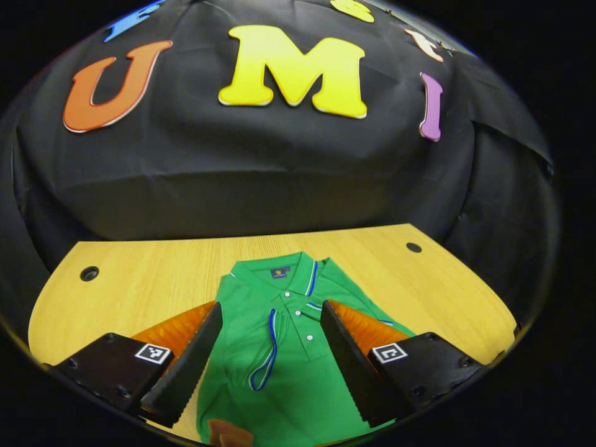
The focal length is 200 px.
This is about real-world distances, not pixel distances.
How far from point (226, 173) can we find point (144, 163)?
0.607 ft

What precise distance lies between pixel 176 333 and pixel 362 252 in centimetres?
40.5

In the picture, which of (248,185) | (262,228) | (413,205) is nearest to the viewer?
(248,185)

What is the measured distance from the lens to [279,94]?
0.333 metres

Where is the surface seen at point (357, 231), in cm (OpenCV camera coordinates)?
(16.4, 2.5, 52.3)

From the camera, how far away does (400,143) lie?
45.9cm

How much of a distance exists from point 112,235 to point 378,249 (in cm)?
66.0

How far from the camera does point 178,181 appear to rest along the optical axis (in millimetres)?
347

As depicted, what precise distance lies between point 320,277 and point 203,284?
0.691ft

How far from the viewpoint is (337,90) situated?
0.355 metres

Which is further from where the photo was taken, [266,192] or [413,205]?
[413,205]

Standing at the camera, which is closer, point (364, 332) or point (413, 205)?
point (364, 332)

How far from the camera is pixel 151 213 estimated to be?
0.357 m

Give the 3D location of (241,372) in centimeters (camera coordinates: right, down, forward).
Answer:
(-5.5, 18.9, 15.5)

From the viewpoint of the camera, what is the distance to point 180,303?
0.817 feet

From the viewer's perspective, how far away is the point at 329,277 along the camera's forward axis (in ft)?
1.152

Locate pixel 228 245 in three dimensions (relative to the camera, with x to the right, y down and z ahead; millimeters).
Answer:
(-154, 56, 421)

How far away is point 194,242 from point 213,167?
0.199 m

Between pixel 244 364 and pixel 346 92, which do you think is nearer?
pixel 244 364

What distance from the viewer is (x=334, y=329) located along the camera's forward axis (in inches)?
4.21

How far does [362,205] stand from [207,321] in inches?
19.57

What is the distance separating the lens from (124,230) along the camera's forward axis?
1.138 ft

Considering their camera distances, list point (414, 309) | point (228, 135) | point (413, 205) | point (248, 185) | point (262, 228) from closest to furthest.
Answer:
point (414, 309) < point (228, 135) < point (248, 185) < point (262, 228) < point (413, 205)
